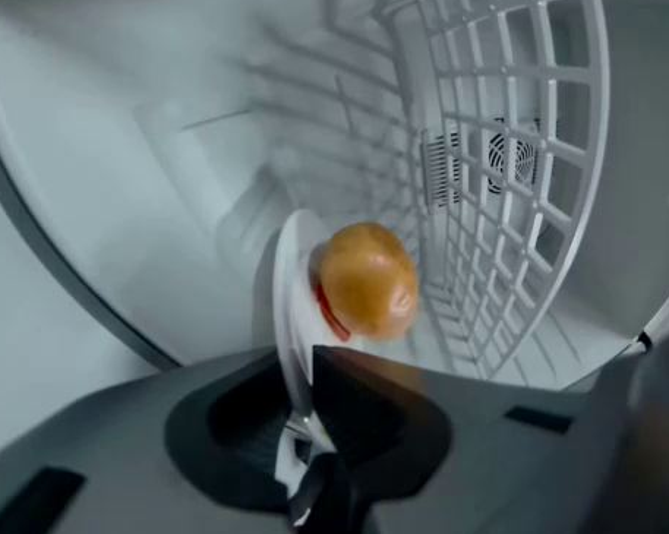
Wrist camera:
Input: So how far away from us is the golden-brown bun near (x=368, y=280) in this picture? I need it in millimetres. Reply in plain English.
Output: Depth: 126 mm.
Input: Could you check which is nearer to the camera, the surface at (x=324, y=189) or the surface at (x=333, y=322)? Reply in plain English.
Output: The surface at (x=333, y=322) is closer.
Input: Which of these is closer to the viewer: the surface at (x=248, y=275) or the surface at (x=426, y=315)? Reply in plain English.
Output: The surface at (x=248, y=275), it seems.
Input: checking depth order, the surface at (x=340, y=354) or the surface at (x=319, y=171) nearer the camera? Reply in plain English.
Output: Looks like the surface at (x=340, y=354).
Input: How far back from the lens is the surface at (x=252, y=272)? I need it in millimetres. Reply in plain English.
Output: Roughly 109 mm from the viewpoint.
